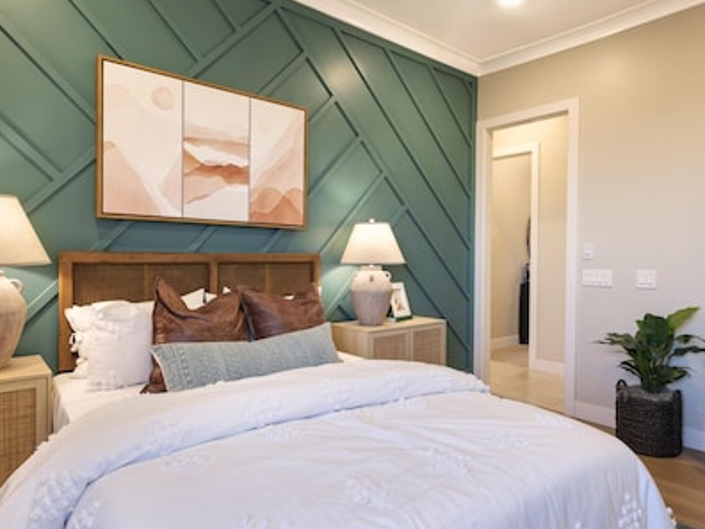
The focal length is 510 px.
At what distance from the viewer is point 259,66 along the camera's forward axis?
3010 millimetres

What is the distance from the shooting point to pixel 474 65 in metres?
4.39

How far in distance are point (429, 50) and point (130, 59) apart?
7.76 feet

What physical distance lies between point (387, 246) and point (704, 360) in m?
2.12

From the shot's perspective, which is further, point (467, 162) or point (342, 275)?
point (467, 162)

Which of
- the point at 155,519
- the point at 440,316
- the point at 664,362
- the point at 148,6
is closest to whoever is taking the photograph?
the point at 155,519

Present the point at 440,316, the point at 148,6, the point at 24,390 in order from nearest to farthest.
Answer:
1. the point at 24,390
2. the point at 148,6
3. the point at 440,316

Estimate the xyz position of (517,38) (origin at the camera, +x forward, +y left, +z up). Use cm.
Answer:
(392, -123, 170)

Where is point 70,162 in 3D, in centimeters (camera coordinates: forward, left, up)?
(233, 133, 48)

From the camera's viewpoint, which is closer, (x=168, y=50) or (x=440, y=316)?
(x=168, y=50)

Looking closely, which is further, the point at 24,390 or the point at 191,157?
the point at 191,157

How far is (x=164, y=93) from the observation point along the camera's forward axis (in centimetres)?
259

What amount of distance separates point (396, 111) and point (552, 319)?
3.09 m

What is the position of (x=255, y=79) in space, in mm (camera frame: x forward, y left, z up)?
(2993, 578, 1091)

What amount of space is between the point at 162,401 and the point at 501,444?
101 cm

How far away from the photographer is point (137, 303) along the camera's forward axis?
238 centimetres

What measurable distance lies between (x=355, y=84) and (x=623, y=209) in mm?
2066

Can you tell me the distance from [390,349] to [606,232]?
5.96ft

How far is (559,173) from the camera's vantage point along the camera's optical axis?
18.3 feet

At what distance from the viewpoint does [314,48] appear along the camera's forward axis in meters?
3.30

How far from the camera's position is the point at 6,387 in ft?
5.95

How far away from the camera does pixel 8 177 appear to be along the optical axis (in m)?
2.16

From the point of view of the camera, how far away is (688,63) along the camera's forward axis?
3.37 m
